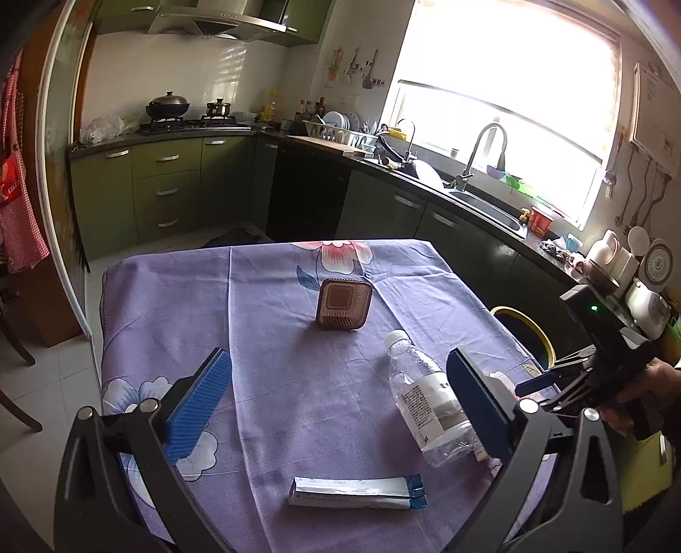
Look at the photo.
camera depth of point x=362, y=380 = 11.4 inches
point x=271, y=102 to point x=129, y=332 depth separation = 65.5 inches
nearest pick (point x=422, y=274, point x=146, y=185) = point x=422, y=274
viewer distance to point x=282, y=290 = 15.2 inches
